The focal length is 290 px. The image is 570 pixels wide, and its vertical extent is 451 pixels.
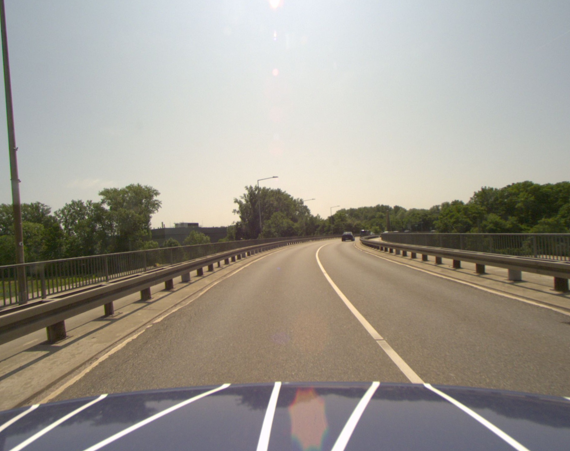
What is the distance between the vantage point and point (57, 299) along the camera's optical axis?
788cm

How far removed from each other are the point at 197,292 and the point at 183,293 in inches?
15.1

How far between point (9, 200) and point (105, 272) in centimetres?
348

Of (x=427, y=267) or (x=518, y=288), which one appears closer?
(x=518, y=288)

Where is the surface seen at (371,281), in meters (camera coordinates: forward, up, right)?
(9.47, -1.83, 2.80)

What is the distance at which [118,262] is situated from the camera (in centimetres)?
1016

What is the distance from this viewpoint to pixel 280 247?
31.6m

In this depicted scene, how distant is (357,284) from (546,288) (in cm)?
453

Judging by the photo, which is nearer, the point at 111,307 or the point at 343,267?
the point at 111,307

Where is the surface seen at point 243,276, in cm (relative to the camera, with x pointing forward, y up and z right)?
(1160, -204, -170)

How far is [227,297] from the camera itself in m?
7.87

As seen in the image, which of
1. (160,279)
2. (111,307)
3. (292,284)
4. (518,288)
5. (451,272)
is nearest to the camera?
(111,307)

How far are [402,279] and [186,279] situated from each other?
7.13 m

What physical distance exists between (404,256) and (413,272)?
4.39 m

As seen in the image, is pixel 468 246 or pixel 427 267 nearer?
pixel 427 267

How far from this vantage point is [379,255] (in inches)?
738

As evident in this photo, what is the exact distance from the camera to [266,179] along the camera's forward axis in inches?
1448

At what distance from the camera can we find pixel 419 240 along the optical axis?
68.5ft

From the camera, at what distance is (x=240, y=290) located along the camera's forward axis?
8.76 m

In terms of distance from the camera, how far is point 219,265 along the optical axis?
13270 millimetres

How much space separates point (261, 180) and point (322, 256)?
19.3 m

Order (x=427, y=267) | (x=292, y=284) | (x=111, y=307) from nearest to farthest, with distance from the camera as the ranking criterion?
(x=111, y=307)
(x=292, y=284)
(x=427, y=267)

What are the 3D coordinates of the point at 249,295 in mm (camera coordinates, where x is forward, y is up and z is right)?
(7882, -1922, -985)
